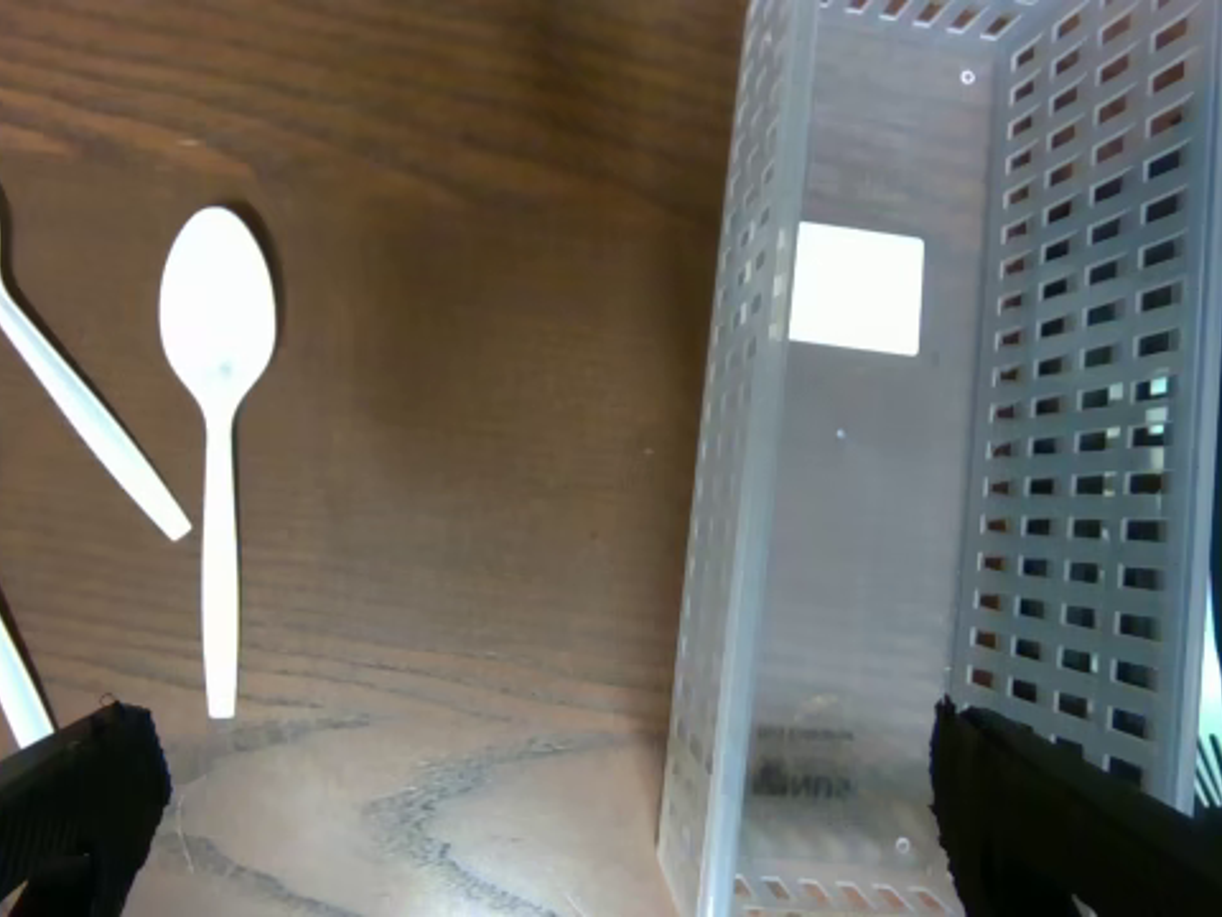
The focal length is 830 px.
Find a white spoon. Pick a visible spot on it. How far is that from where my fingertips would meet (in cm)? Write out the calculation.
Where the fingertips would meet: at (528, 751), depth ≈ 9.5 cm
White spoon: at (217, 309), depth ≈ 28.2 cm
Forward = object depth − fingertip depth = 28.2 − 9.5 = 18.7 cm
Right of the fingertips ≈ -10.8 cm
Down from the fingertips ≈ -8.5 cm
Distance = √(forward² + right² + down²) = √(18.7² + (-10.8)² + (-8.5)²) = 23.2 cm
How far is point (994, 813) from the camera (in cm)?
8.2
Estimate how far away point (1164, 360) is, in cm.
23.6
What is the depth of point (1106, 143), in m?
0.267
